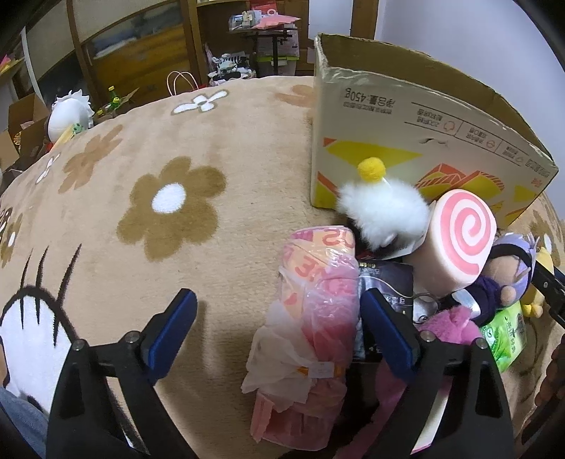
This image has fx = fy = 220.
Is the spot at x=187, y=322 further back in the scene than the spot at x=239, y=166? no
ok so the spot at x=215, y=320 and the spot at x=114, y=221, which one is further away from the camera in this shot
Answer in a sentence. Of the spot at x=215, y=320 and the spot at x=114, y=221, the one sitting further away is the spot at x=114, y=221.
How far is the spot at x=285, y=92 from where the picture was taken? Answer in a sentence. The depth of the spot at x=285, y=92 is 292 millimetres.
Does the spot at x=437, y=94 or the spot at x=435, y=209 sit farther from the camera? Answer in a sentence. Comparing the spot at x=437, y=94 with the spot at x=435, y=209, the object at greater depth is the spot at x=435, y=209.
